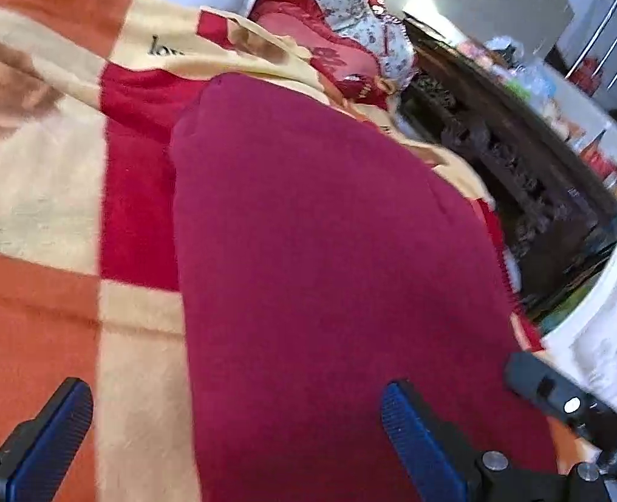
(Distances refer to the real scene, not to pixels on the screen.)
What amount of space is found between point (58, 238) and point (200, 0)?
61.9cm

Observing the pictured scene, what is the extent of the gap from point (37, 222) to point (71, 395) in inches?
3.53

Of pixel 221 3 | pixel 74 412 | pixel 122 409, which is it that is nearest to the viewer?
pixel 74 412

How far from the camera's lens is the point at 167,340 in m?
0.150

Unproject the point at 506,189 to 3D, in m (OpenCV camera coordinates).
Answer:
(0.578, -0.179, 0.962)

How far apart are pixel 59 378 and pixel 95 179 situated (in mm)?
97

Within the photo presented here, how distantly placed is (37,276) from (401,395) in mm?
146

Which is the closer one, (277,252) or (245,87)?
(277,252)

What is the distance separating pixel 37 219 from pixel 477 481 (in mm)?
183

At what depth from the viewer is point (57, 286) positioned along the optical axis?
0.425ft

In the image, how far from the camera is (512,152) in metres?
0.937

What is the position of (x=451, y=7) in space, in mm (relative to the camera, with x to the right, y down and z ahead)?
(644, -1002, 1237)

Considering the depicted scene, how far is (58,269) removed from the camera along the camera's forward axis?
0.435 feet

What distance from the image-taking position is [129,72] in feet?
0.983

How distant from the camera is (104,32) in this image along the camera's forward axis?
304 mm

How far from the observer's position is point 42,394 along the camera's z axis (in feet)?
0.352

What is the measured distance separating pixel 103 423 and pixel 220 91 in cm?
17.7

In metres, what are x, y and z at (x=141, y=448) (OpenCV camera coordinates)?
(-0.062, 0.077, 0.119)

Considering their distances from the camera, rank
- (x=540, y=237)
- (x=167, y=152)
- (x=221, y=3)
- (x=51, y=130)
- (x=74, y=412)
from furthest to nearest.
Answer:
(x=540, y=237) → (x=221, y=3) → (x=167, y=152) → (x=51, y=130) → (x=74, y=412)

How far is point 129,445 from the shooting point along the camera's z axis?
0.117m

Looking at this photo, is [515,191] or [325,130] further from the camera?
[515,191]

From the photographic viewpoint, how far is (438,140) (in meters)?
1.179

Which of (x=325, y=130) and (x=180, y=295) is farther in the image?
(x=325, y=130)
